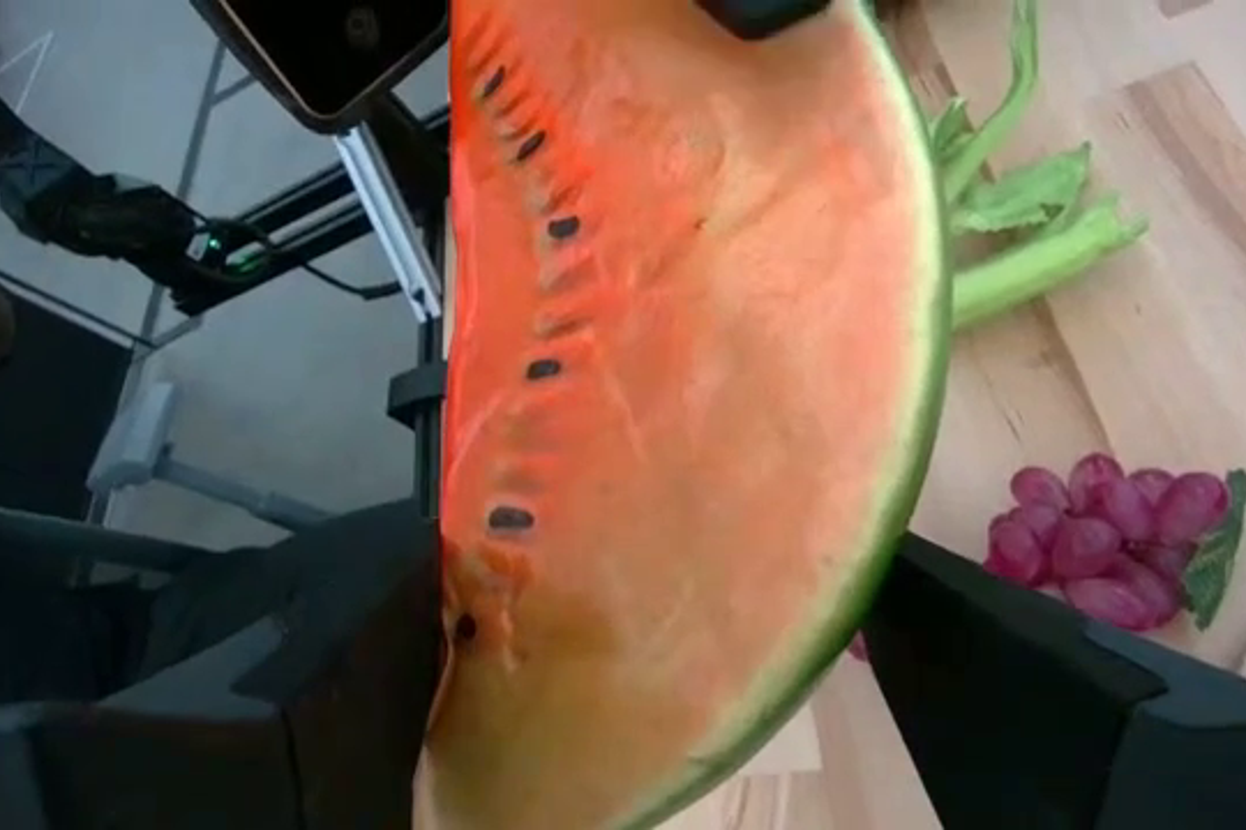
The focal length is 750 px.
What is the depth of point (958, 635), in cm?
8.1
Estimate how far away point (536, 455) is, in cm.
8.9
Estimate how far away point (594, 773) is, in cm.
7.8
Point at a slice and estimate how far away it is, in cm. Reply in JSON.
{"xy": [704, 298], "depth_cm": 8.5}
